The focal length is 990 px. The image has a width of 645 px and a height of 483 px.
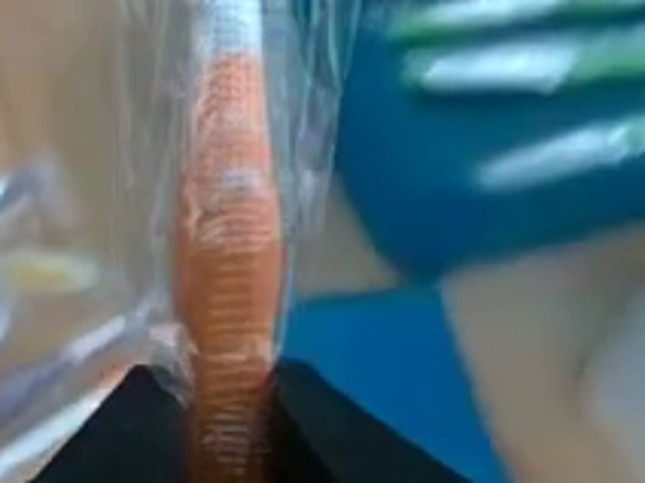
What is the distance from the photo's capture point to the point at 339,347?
1.083ft

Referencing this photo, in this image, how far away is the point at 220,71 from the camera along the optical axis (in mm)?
96

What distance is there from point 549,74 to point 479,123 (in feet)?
0.118

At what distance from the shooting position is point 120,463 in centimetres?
7.8

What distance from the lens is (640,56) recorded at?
424 mm

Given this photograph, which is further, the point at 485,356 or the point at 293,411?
the point at 485,356

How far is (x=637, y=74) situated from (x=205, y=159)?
0.360m

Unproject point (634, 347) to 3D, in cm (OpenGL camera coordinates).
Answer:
(8.9, -3.1, -31.2)

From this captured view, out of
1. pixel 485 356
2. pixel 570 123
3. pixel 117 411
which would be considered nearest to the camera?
pixel 117 411

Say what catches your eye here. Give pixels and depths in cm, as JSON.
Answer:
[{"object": "toothbrushes", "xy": [223, 165], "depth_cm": 9.6}]

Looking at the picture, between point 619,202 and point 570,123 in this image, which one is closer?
point 619,202

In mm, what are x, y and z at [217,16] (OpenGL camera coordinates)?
(-10, 22, -96)

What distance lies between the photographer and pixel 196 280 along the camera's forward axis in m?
0.097

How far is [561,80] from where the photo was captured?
0.409 m

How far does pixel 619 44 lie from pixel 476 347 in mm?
153

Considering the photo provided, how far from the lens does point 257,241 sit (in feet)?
0.318

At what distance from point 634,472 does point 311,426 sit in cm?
26.7

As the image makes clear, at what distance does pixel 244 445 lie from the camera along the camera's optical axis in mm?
98
